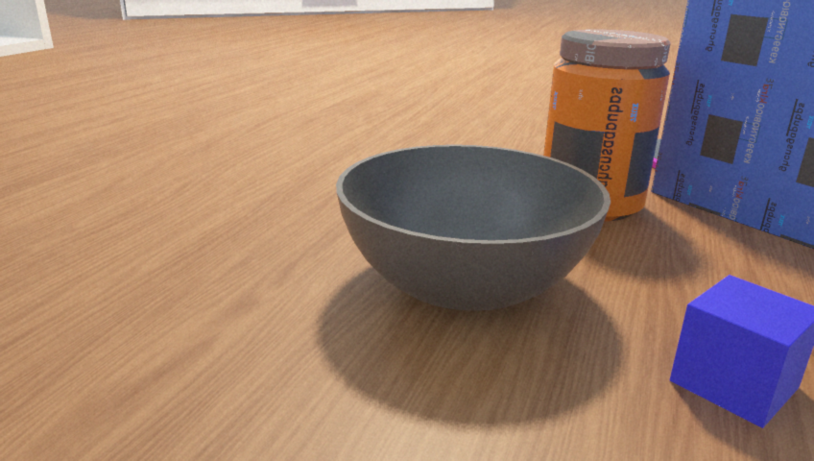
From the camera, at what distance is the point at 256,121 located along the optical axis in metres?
0.631

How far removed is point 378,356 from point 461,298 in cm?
4.5

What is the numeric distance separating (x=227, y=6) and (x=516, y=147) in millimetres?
1034

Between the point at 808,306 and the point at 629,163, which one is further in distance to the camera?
the point at 629,163

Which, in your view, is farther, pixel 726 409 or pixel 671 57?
pixel 671 57

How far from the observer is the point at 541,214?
0.365 meters

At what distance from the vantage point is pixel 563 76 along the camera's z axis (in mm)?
399

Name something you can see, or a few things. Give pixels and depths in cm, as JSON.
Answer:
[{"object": "cube", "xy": [744, 348], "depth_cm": 24.2}]

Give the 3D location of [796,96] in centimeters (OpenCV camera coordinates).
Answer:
(23.1, -7.9, 37.8)

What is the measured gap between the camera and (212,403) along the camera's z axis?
0.253 m

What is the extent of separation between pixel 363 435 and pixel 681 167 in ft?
1.053

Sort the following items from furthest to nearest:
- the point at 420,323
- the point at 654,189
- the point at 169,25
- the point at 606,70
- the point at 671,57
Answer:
the point at 169,25 > the point at 671,57 > the point at 654,189 > the point at 606,70 > the point at 420,323

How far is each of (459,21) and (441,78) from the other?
0.627m

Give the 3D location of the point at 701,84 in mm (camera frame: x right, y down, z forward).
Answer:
(195, -97, 423)

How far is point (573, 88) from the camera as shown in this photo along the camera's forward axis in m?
0.394

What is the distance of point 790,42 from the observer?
1.226 ft

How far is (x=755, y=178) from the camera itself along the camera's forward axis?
0.409m

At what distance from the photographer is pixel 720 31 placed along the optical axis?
0.405m
